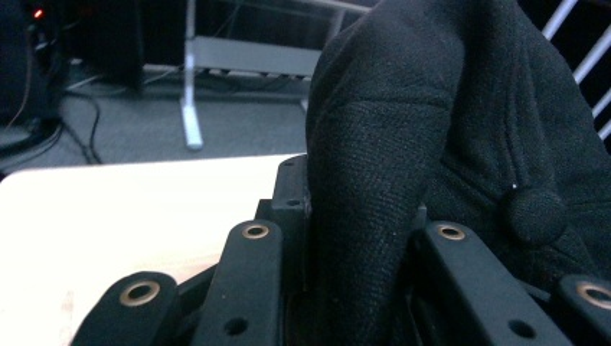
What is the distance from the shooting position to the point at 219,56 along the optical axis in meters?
1.606

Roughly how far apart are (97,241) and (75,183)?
0.335ft

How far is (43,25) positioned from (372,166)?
1.769 meters

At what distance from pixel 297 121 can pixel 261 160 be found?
1372 millimetres

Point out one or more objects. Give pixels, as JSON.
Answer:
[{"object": "cap", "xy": [447, 108]}]

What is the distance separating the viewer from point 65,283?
0.304 meters

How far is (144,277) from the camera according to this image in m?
0.060

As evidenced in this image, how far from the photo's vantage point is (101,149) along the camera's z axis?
131.1 centimetres

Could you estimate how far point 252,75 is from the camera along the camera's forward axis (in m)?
2.231

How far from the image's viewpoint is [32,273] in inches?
11.96

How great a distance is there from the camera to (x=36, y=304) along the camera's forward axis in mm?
284

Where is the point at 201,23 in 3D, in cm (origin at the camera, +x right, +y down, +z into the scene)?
(-57.8, -82.6, 171.7)

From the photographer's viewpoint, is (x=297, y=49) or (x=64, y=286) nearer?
(x=64, y=286)

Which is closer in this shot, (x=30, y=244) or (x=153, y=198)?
(x=30, y=244)

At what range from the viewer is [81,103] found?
150.5cm

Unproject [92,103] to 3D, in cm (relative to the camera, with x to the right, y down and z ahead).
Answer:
(-105.0, -34.7, 153.2)

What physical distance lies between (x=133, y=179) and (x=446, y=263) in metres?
0.451

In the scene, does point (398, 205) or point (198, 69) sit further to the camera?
point (198, 69)
